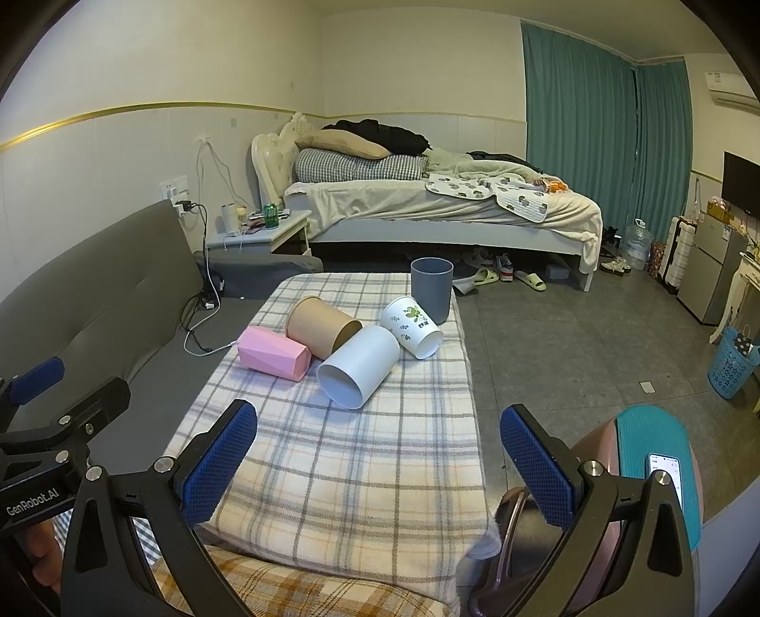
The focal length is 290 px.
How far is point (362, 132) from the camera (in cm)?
161.7
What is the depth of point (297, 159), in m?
1.702
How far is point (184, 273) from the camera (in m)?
0.918
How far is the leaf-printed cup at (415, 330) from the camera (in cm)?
43.9
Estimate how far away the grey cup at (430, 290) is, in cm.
47.9
